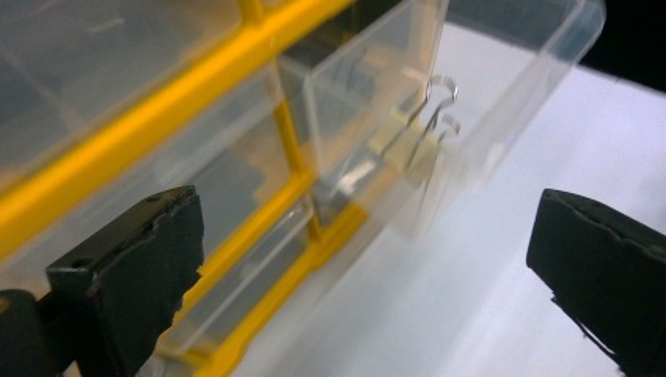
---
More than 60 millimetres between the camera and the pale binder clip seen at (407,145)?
Yes.
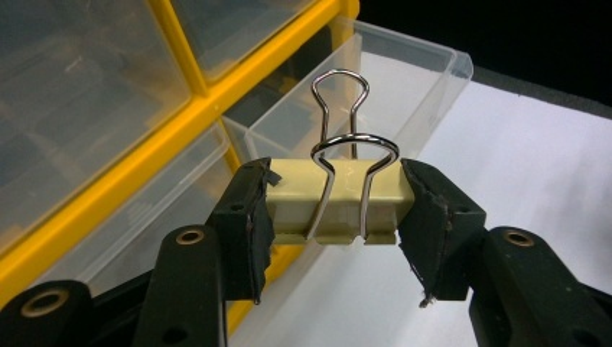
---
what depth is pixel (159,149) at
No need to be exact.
143 millimetres.
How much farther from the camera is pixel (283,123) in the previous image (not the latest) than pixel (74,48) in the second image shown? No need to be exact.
63 millimetres.
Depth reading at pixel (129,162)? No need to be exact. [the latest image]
137 millimetres.
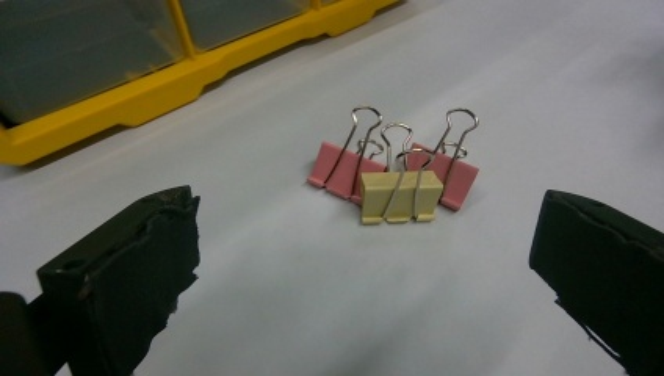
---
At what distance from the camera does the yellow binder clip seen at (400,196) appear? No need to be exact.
186 millimetres.
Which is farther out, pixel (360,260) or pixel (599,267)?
Pixel (360,260).
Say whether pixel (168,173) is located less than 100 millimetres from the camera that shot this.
No.
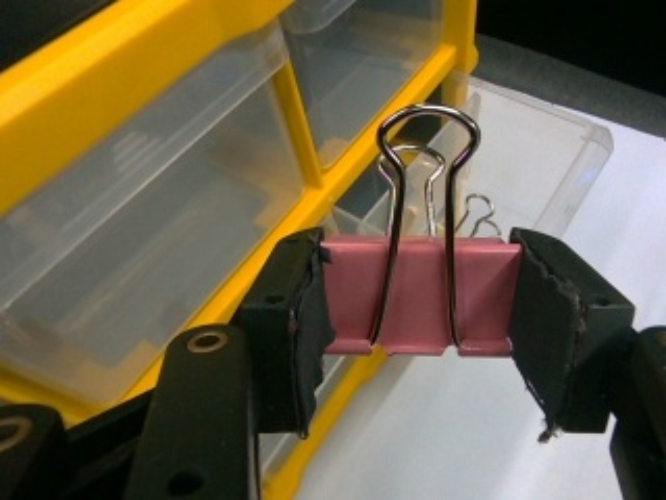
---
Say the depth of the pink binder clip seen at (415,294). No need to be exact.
98 millimetres.
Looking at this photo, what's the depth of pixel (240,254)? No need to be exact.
184 millimetres.
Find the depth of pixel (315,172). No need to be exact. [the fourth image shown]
194 millimetres.
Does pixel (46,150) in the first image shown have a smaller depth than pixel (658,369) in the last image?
No.
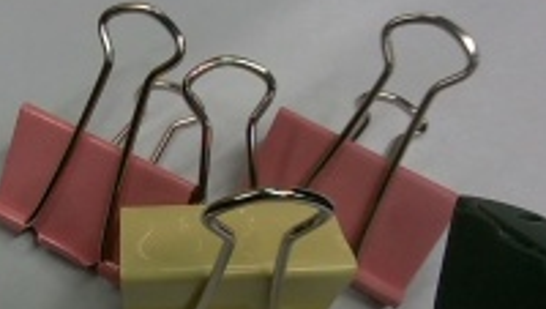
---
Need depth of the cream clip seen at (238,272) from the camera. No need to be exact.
104 millimetres.
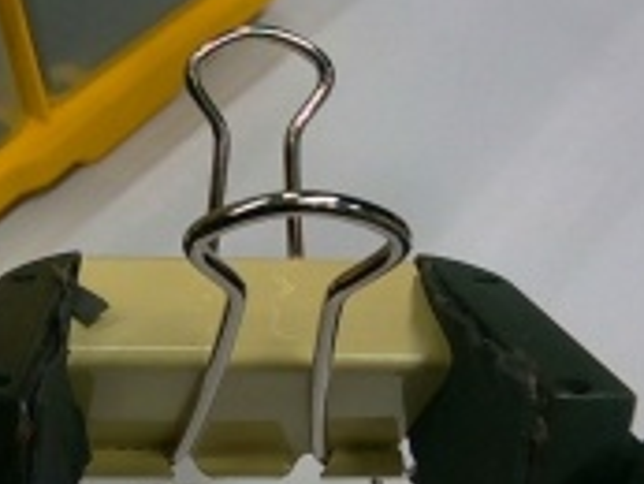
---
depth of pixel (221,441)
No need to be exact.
88 millimetres.
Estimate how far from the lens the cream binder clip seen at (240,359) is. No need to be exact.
80 millimetres.
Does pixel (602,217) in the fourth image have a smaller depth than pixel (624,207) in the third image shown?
No.
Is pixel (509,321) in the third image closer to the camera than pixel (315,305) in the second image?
Yes.
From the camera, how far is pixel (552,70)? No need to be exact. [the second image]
1101 millimetres.
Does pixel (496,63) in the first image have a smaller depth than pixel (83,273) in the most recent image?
No.
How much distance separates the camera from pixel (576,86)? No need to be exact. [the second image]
1084 millimetres.
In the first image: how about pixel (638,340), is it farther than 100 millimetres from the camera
No.
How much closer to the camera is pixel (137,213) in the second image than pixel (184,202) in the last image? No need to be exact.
155 millimetres.
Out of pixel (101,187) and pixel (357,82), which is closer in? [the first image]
Pixel (101,187).
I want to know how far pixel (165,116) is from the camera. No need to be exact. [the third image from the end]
117 millimetres.
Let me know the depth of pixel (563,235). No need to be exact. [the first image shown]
78 millimetres.
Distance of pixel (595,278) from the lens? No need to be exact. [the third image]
72 millimetres.
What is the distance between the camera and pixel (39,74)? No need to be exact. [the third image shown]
196 millimetres.
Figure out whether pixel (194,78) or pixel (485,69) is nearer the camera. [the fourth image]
Pixel (194,78).
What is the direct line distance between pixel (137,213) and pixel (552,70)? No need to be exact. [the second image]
1402 millimetres.
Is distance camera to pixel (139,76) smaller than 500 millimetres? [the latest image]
Yes.
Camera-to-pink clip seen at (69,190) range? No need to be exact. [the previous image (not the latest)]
120 millimetres.
